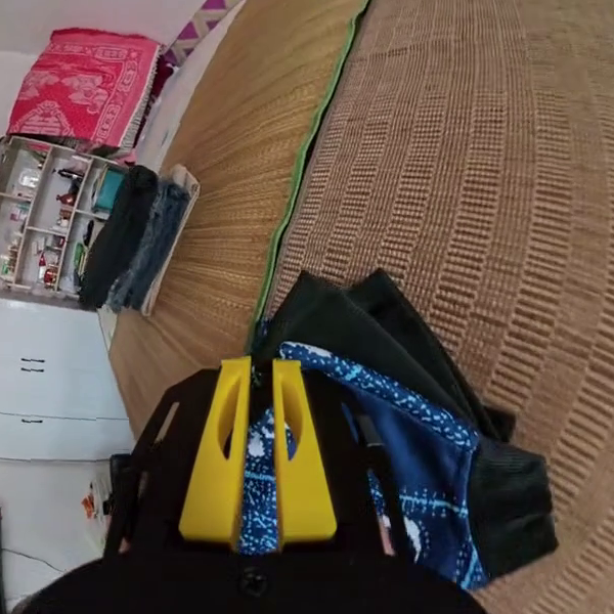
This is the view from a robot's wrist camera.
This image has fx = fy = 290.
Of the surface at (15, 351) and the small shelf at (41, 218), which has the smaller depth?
surface at (15, 351)
